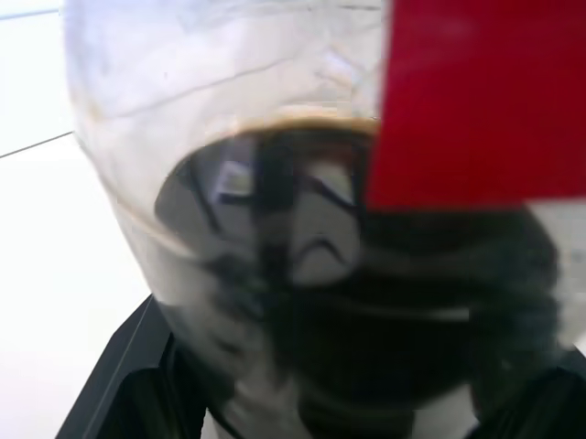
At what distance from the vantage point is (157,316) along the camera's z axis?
0.242 ft

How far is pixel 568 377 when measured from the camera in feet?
0.224

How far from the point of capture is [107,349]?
66 millimetres

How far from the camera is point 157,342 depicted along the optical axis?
67 mm
